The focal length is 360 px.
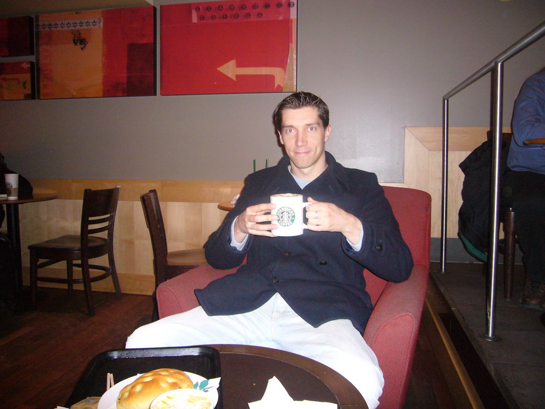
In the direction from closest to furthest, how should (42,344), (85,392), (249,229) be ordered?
(85,392) → (249,229) → (42,344)

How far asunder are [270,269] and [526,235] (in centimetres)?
126

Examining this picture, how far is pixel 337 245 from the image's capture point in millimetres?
1328

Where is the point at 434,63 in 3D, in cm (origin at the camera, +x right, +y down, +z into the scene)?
(115, -100, 256)

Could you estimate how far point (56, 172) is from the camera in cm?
314

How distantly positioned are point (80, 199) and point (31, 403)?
73.6 inches

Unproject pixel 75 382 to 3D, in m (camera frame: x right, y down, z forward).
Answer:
(-0.96, 0.87, 1.76)

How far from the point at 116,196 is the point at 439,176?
242cm

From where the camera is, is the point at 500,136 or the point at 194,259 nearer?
the point at 500,136

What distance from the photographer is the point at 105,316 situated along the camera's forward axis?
2.59 metres

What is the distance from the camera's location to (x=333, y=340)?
3.41 feet

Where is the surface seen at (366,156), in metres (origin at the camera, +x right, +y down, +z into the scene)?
(0.71, -0.36, 2.72)

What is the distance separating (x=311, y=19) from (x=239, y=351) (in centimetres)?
253

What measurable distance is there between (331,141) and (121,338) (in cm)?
197

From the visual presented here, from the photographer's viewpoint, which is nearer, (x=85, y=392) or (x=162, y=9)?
(x=85, y=392)

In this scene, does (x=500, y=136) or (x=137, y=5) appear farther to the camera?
(x=137, y=5)

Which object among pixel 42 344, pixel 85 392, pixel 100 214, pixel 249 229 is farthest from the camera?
pixel 100 214

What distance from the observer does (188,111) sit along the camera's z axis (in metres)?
2.89

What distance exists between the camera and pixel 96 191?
249 centimetres

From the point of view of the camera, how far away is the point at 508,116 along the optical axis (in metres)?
2.50

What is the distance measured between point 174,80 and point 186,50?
24 cm

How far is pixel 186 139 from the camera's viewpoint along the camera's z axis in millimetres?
2912

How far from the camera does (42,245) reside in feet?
8.63
